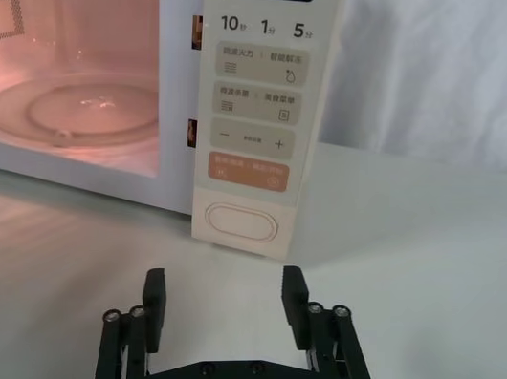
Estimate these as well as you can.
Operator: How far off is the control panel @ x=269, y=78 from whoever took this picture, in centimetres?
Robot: About 24.2 centimetres.
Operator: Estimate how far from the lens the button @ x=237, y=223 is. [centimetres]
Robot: About 30.1 centimetres.
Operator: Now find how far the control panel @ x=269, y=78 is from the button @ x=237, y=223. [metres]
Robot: About 0.120 metres.
